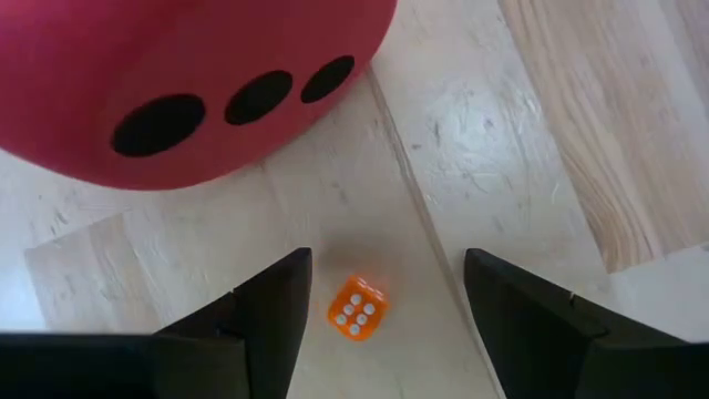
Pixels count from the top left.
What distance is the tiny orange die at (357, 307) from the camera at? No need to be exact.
~11 cm
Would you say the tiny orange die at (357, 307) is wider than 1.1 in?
no
